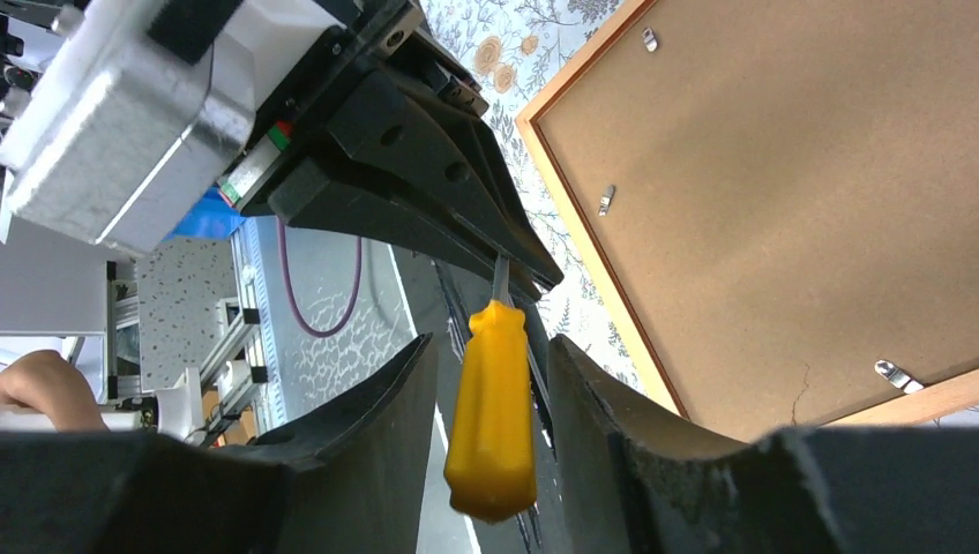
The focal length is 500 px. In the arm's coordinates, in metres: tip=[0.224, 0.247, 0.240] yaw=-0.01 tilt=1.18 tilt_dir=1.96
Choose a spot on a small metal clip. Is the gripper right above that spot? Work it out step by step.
Small metal clip: pixel (610, 191)
Spot straight below the gripper: (745, 347)
Error right in the image ~ -0.089 m
Error up in the image ~ 0.121 m
Image right, in the arm's axes = (cos(yaw), sin(yaw)) = (cos(-0.01), sin(-0.01)) = (1.000, -0.010)
Image up, in the arm's axes = (-sin(yaw), cos(yaw)) = (0.010, 1.000)
Move = error right * image right + error up * image up = -0.089 * (1.000, -0.010) + 0.121 * (0.010, 1.000) = (-0.088, 0.122) m
New position = tip + move = (0.224, 0.247) + (-0.088, 0.122) = (0.136, 0.369) m
Distance to move = sqrt((-0.088)**2 + 0.122**2) = 0.150 m
Lined up (within 0.02 m)? 0.150 >= 0.02, so no
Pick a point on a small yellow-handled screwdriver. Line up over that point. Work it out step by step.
Small yellow-handled screwdriver: pixel (491, 479)
Spot straight below the gripper: (745, 347)
Error right in the image ~ 0.039 m, after correcting for the viewing angle (in raw pixels, the point is left of the landing spot)
Error up in the image ~ -0.026 m
Image right, in the arm's axes = (cos(yaw), sin(yaw)) = (cos(-0.01), sin(-0.01)) = (1.000, -0.010)
Image up, in the arm's axes = (-sin(yaw), cos(yaw)) = (0.010, 1.000)
Move = error right * image right + error up * image up = 0.039 * (1.000, -0.010) + (-0.026) * (0.010, 1.000) = (0.039, -0.026) m
New position = tip + move = (0.224, 0.247) + (0.039, -0.026) = (0.263, 0.221) m
Distance to move = sqrt(0.039**2 + (-0.026)**2) = 0.047 m
Lined up to begin with (within 0.02 m)? 0.047 >= 0.02, so no
